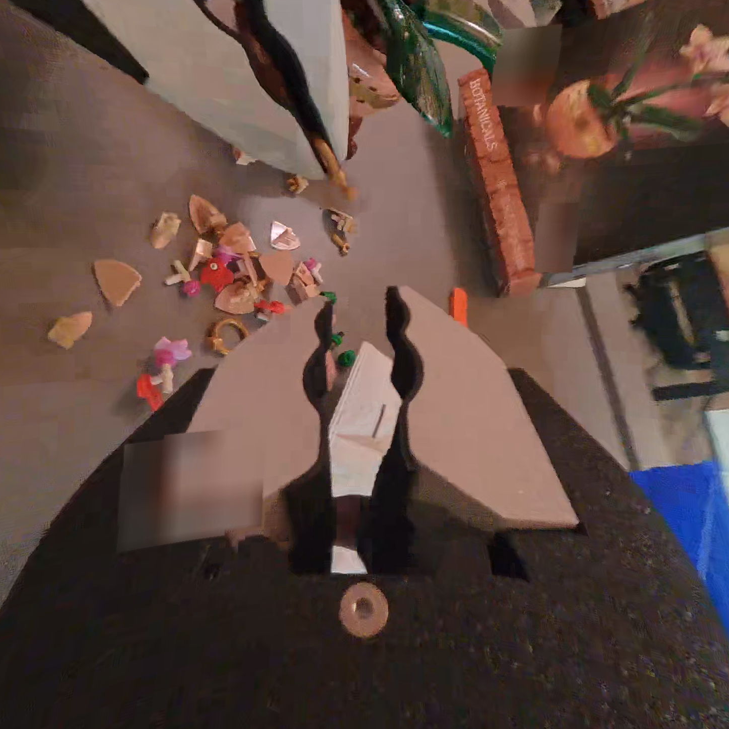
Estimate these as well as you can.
Does the gap between the lens and the point at 587,488 exceed 1.3 inches?
Yes.

The point at 195,369 or the point at 330,55: which one is farther away from the camera?
The point at 195,369.

Give the depth of the point at 20,549 relative to the camera.
5.3 inches.

Hey, which is nearer the camera, the point at 365,95 or the point at 144,607?
The point at 144,607.

Range to the point at 163,637?
2.0 inches.

Distance, the point at 20,549 to the point at 163,637?
4.8 inches.

